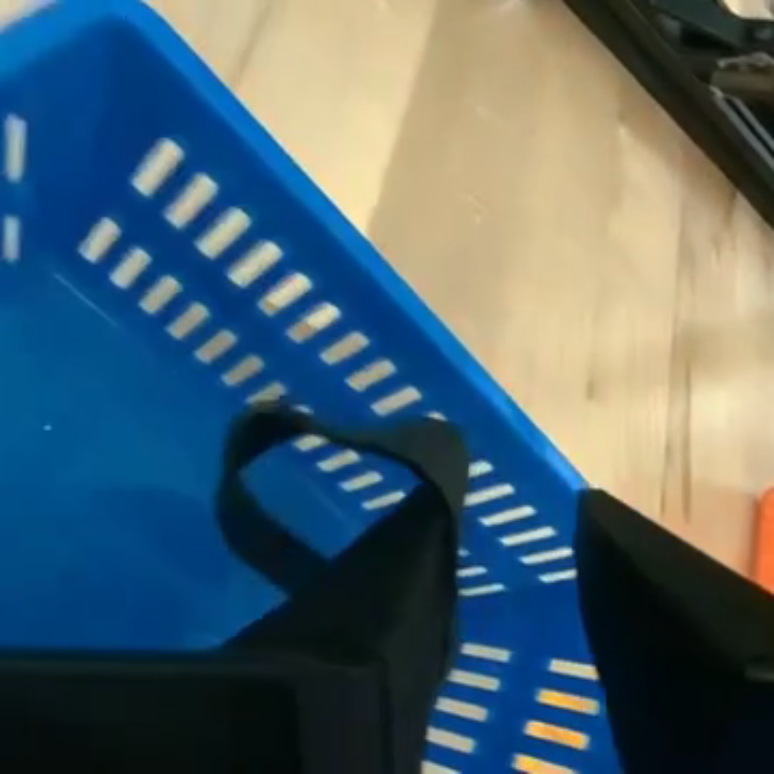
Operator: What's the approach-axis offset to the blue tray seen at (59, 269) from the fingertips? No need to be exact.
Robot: 8 cm
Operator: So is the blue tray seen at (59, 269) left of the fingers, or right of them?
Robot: Left
